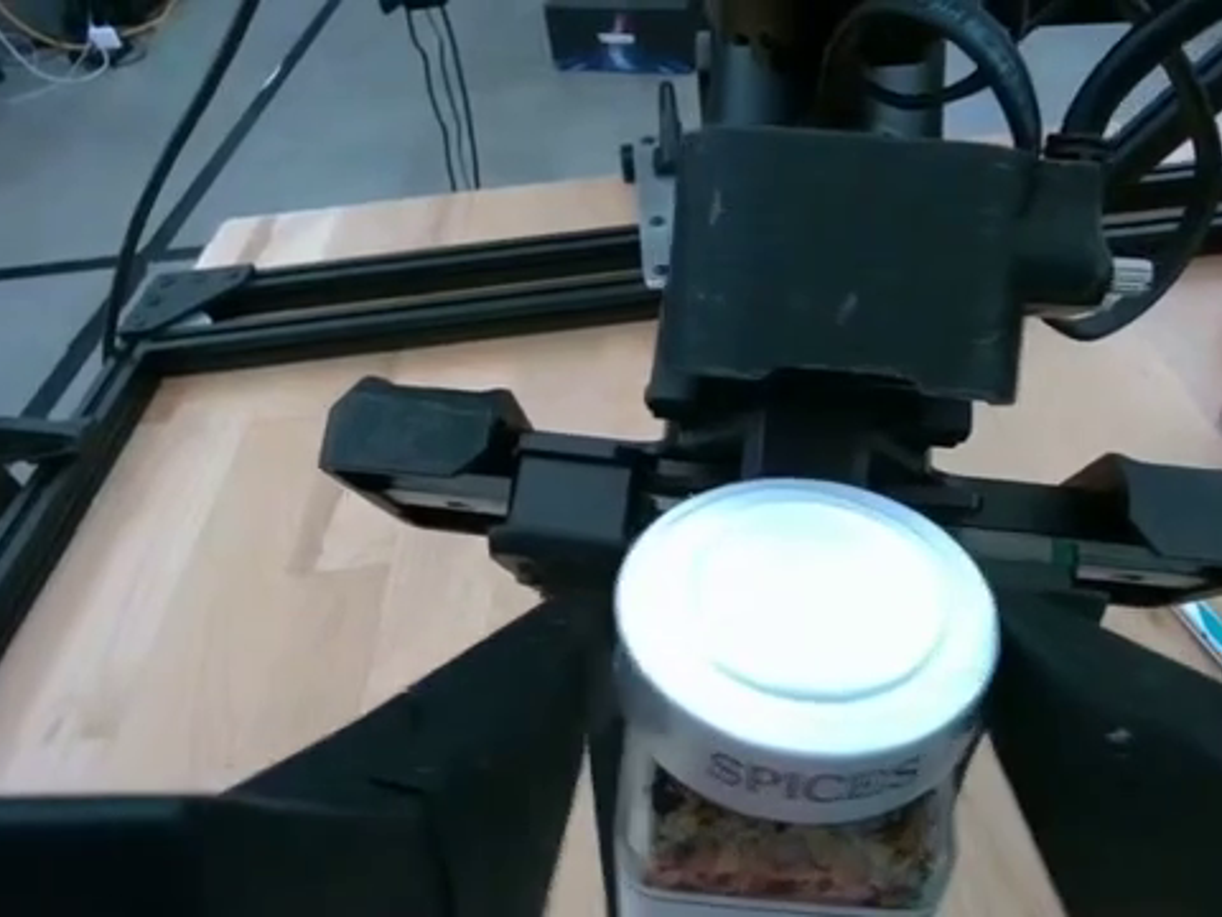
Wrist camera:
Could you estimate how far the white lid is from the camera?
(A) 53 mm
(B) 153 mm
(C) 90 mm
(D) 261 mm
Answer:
C
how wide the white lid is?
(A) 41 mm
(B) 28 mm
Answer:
A
